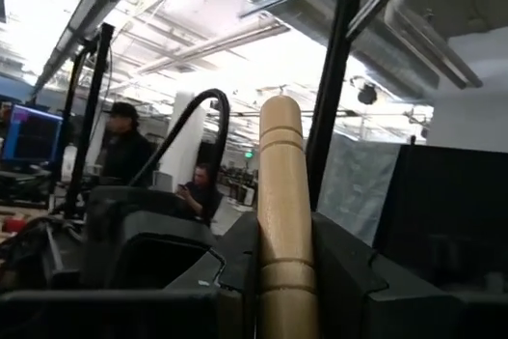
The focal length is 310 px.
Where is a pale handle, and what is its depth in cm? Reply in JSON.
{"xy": [282, 232], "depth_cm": 9.1}
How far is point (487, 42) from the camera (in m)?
3.06
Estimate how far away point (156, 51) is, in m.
4.84
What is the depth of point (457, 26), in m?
3.08
